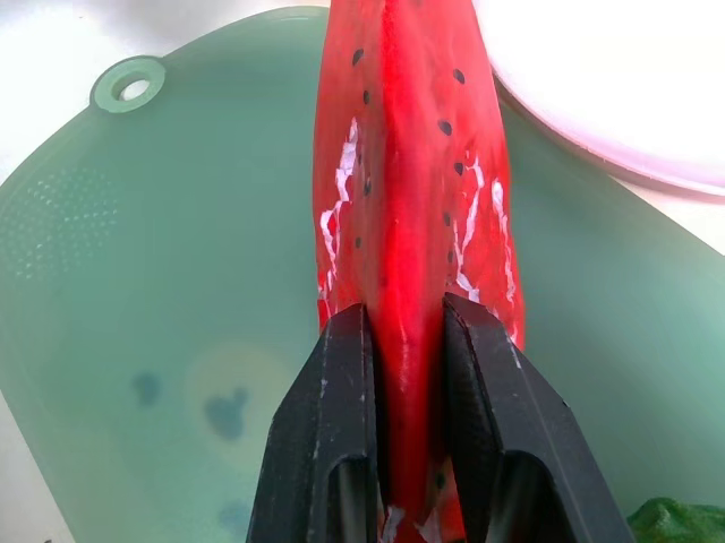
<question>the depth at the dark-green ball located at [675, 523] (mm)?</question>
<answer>roughly 92 millimeters</answer>
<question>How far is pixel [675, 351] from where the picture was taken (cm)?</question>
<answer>roughly 13.9 centimeters</answer>
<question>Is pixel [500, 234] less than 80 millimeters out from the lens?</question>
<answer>no</answer>
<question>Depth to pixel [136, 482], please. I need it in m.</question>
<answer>roughly 0.141 meters</answer>
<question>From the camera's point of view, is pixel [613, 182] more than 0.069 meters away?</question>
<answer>yes</answer>
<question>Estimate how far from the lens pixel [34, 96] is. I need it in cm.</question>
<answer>roughly 21.4 centimeters</answer>
